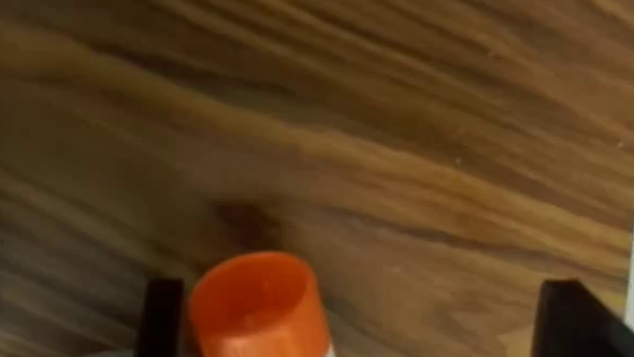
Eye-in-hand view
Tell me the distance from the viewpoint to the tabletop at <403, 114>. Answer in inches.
Estimated at 6.0 inches.
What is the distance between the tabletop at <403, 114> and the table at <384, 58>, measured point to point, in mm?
~12 millimeters
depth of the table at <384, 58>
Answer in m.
That's 0.147 meters.
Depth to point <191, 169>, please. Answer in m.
Roughly 0.149 meters from the viewpoint.
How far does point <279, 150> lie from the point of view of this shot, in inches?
Roughly 5.9 inches.
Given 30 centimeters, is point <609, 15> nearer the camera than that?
yes
